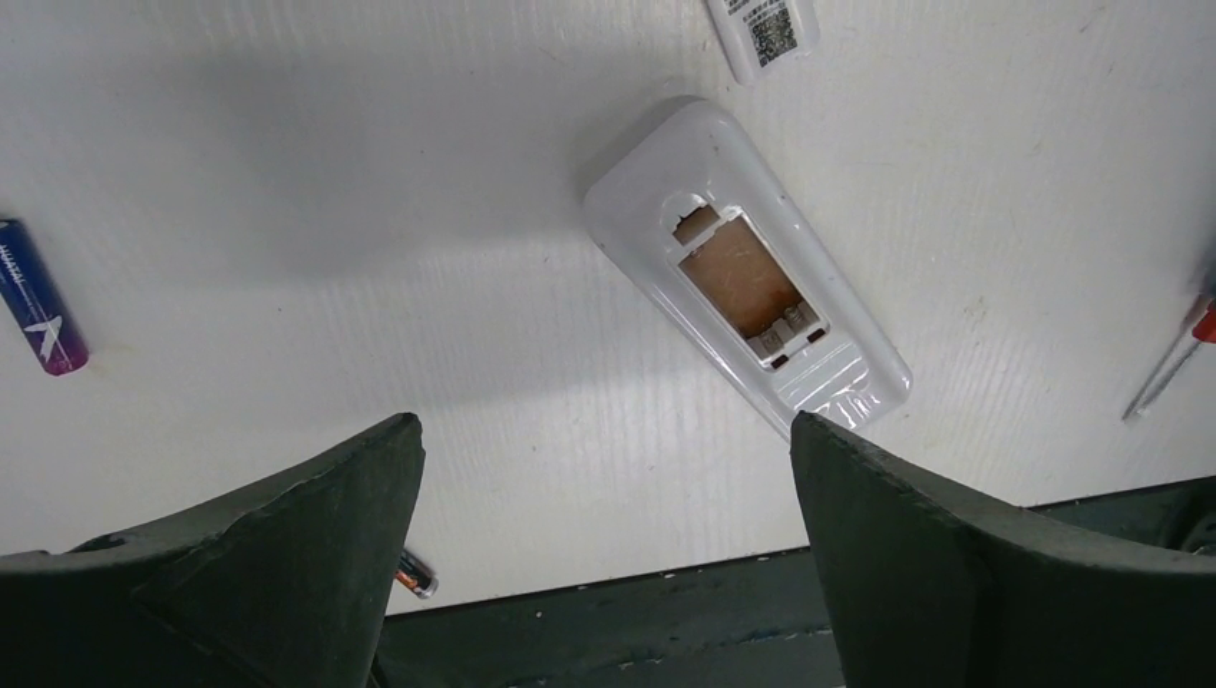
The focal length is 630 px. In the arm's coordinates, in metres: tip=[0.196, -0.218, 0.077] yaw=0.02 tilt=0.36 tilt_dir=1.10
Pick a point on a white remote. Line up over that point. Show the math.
White remote: at (747, 273)
Where the gripper would land: (582, 324)
Error right in the picture ≈ 0.046 m
Error up in the picture ≈ 0.019 m
Picture right, in the arm's axes = (cos(yaw), sin(yaw)) = (cos(0.02), sin(0.02)) = (1.000, 0.020)
Picture up, in the arm's axes = (-sin(yaw), cos(yaw)) = (-0.020, 1.000)
Move = error right · picture right + error up · picture up = 0.046 · (1.000, 0.020) + 0.019 · (-0.020, 1.000) = (0.046, 0.020) m
New position = tip + move = (0.196, -0.218) + (0.046, 0.020) = (0.242, -0.198) m
Distance to move = √(0.046² + 0.020²) = 0.050 m
Already lined up (within 0.02 m)? 0.050 ≥ 0.02, so no
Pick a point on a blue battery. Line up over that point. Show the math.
Blue battery: at (40, 297)
Where the gripper would land: (582, 324)
Error right in the picture ≈ -0.142 m
Error up in the picture ≈ 0.021 m
Picture right, in the arm's axes = (cos(yaw), sin(yaw)) = (cos(0.02), sin(0.02)) = (1.000, 0.020)
Picture up, in the arm's axes = (-sin(yaw), cos(yaw)) = (-0.020, 1.000)
Move = error right · picture right + error up · picture up = -0.142 · (1.000, 0.020) + 0.021 · (-0.020, 1.000) = (-0.142, 0.018) m
New position = tip + move = (0.196, -0.218) + (-0.142, 0.018) = (0.054, -0.200) m
Distance to move = √((-0.142)² + 0.018²) = 0.143 m
Already lined up (within 0.02 m)? 0.143 ≥ 0.02, so no
